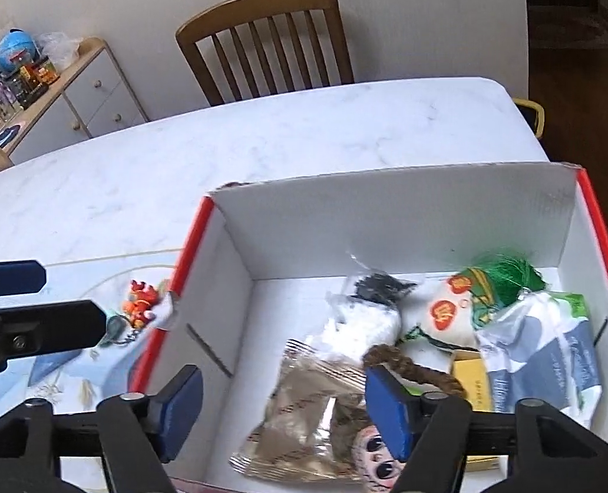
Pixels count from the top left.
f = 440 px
(1) What's the depth of the small red-and-orange toy charm near [140, 305] in this frame in centimeters? A rough figure will do.
Solution: 42cm
(2) What's the depth of the green-tasselled cloth sachet near [478, 295] in this frame in centimeters? A rough figure will do.
Solution: 29cm
(3) What's the depth of the white beaded bag near [366, 319] in this frame in centimeters? A rough figure will do.
Solution: 31cm
(4) What's the depth of the soft blue-and-white plastic pouch near [542, 354] in this frame in centimeters? A rough figure will do.
Solution: 23cm
(5) What's the depth of the red-edged white cardboard box near [407, 207] in this frame in centimeters? A rough figure will do.
Solution: 32cm
(6) What's the depth of the pale blue patterned mat near [65, 372] in this frame in centimeters? A rough figure will do.
Solution: 40cm
(7) what is distance of the spot at pixel [234, 177] to the camera
Report lengths in centimeters. A rough figure will do.
Solution: 54cm
